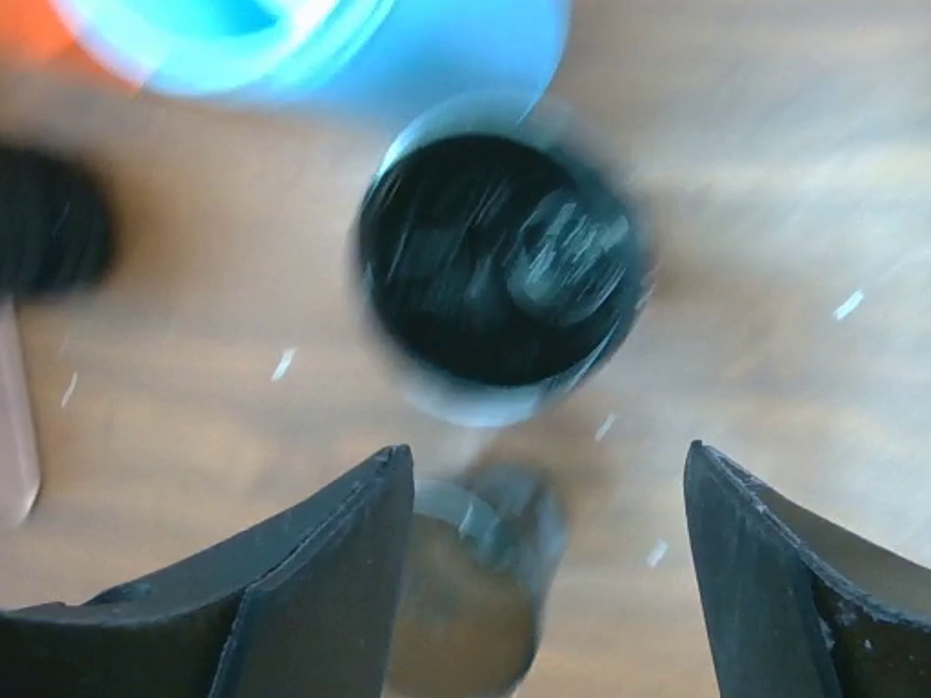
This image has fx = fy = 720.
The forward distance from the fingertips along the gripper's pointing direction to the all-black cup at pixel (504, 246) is 9.3cm.
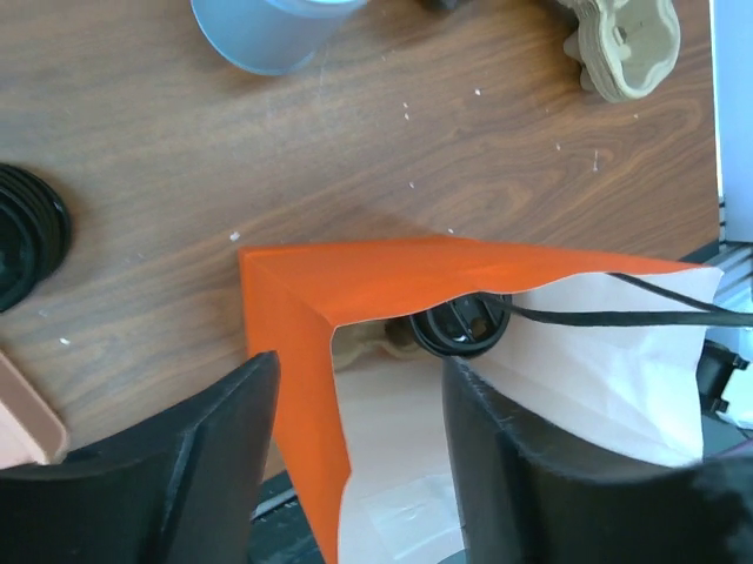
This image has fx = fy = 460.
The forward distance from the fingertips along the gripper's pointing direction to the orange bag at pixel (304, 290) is 5.4cm.
